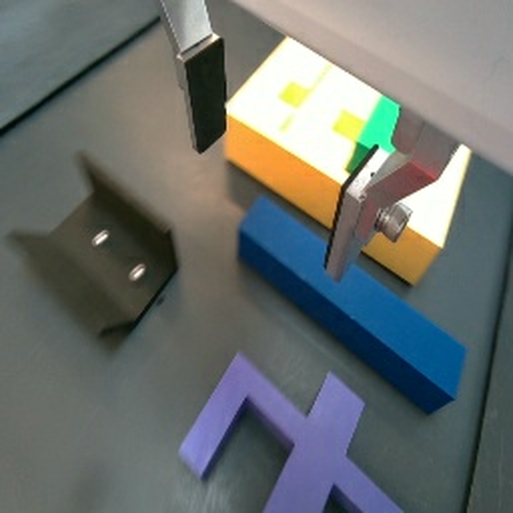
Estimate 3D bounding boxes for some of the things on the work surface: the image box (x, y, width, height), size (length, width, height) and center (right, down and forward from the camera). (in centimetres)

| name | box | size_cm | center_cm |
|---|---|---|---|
| blue rectangular block | [238, 198, 229, 215] | [19.5, 4.0, 3.6] | [7.3, 2.9, 27.8] |
| black metal bracket | [12, 154, 166, 181] | [11.9, 8.4, 4.5] | [-14.4, -0.4, 27.9] |

